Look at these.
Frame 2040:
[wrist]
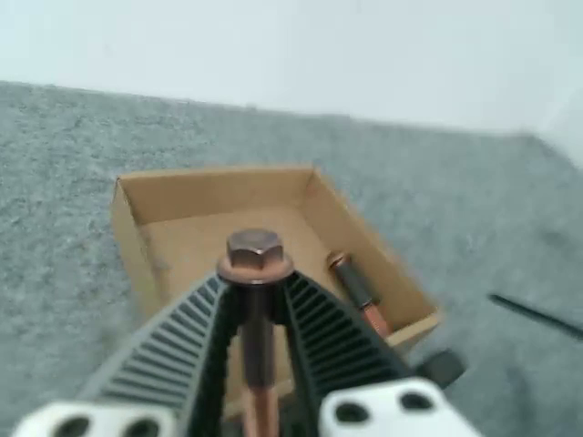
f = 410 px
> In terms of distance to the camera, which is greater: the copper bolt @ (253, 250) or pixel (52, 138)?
pixel (52, 138)
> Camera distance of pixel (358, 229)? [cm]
30.2 cm
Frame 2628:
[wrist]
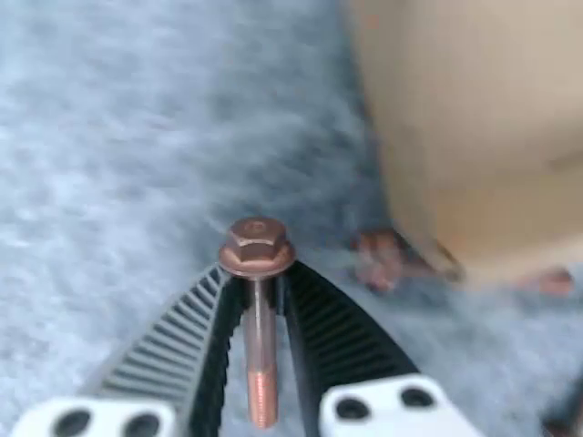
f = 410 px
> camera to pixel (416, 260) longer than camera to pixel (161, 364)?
yes
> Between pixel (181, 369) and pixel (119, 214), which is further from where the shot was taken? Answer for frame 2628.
pixel (119, 214)
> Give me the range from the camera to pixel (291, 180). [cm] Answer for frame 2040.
31.9 cm
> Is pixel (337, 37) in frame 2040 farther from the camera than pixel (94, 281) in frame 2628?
yes
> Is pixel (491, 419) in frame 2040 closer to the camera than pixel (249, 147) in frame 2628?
no
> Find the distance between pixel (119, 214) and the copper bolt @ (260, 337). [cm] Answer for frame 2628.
5.7 cm
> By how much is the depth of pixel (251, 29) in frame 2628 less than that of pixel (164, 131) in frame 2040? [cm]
26.1 cm
